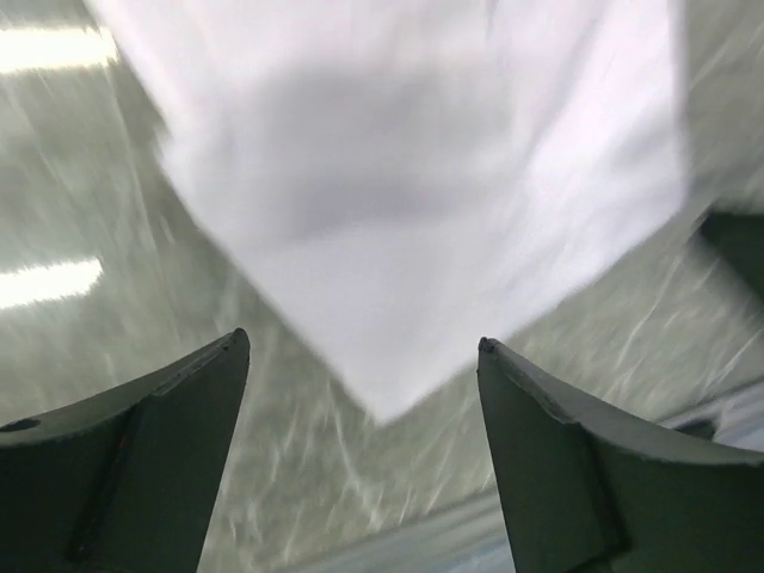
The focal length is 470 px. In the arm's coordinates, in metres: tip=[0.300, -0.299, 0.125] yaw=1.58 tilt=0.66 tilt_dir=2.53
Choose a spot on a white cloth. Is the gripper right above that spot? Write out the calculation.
White cloth: pixel (418, 170)
Going straight down, the gripper lands at: (283, 253)
Gap right in the picture ≈ 0.074 m
Gap up in the picture ≈ 0.041 m
Picture right, in the arm's axes = (cos(yaw), sin(yaw)) = (cos(1.58), sin(1.58)) = (-0.009, 1.000)
Picture up, in the arm's axes = (-sin(yaw), cos(yaw)) = (-1.000, -0.009)
Move = gap right × picture right + gap up × picture up = 0.074 × (-0.009, 1.000) + 0.041 × (-1.000, -0.009) = (-0.042, 0.074) m
Goal = tip + move = (0.300, -0.299) + (-0.042, 0.074) = (0.258, -0.225) m
Length of the move = √((-0.042)² + 0.074²) = 0.085 m
Lined up (within 0.02 m)? 0.085 ≥ 0.02, so no
